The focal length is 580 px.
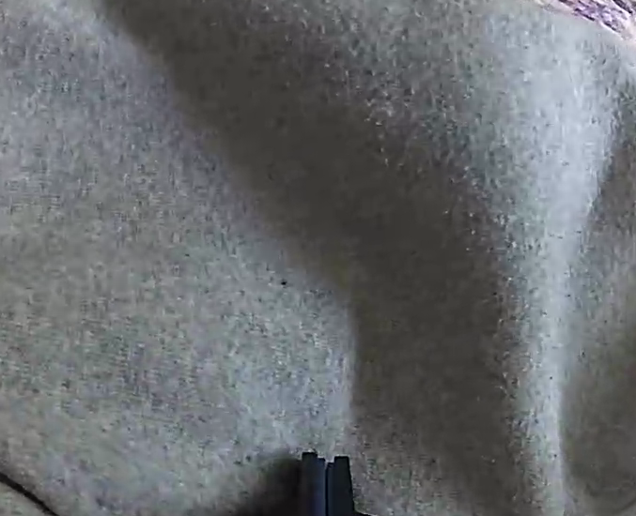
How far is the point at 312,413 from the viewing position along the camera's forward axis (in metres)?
0.117

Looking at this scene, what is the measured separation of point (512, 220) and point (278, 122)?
0.192ft

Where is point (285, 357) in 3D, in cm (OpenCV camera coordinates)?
(-0.7, 2.1, 12.0)

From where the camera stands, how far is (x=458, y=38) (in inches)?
5.31

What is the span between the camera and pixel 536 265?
5.20 inches

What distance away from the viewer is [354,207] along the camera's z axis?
0.131m

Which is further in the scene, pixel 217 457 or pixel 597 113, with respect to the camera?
pixel 597 113

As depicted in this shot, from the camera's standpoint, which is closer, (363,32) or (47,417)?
(47,417)

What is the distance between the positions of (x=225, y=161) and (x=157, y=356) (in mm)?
48

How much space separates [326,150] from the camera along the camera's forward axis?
13.0 cm

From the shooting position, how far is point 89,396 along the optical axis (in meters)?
0.099

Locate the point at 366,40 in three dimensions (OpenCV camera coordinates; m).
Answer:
(0.011, -0.051, 0.129)

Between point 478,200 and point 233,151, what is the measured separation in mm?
57

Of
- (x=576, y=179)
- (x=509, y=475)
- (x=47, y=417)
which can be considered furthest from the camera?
(x=576, y=179)

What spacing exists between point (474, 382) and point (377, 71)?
0.074m

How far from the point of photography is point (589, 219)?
0.501 feet

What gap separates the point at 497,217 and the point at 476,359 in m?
0.033

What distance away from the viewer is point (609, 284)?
15.0 cm

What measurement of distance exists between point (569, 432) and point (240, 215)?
0.096 metres

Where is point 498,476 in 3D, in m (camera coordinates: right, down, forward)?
(0.040, 0.048, 0.117)

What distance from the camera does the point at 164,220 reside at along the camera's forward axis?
12.3cm

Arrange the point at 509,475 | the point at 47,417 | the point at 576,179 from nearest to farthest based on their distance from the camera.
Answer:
the point at 47,417 → the point at 509,475 → the point at 576,179

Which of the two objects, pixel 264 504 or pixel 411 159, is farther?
pixel 411 159
